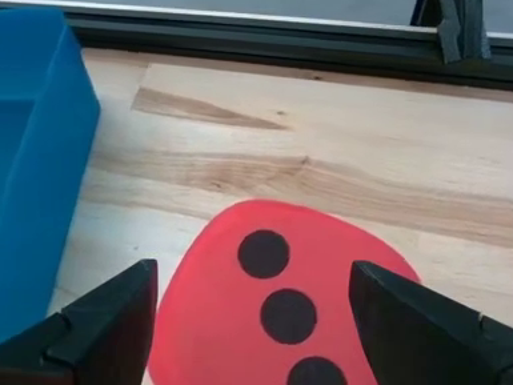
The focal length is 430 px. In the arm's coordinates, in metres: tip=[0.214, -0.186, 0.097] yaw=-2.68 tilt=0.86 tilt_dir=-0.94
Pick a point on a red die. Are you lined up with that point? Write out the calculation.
Red die: at (259, 365)
Going straight down, the gripper lands at: (266, 308)
Offset right in the image ≈ -0.003 m
Offset up in the image ≈ -0.017 m
Image right, in the arm's axes = (cos(yaw), sin(yaw)) = (cos(-2.68), sin(-2.68)) = (-0.895, -0.445)
Image up, in the arm's axes = (-sin(yaw), cos(yaw)) = (0.445, -0.895)
Move = offset right × image right + offset up × image up = -0.003 × (-0.895, -0.445) + (-0.017) × (0.445, -0.895) = (-0.005, 0.017) m
New position = tip + move = (0.214, -0.186) + (-0.005, 0.017) = (0.209, -0.169) m
Length of the move = √((-0.005)² + 0.017²) = 0.018 m
Lined up (within 0.02 m)? 0.018 < 0.02, so yes
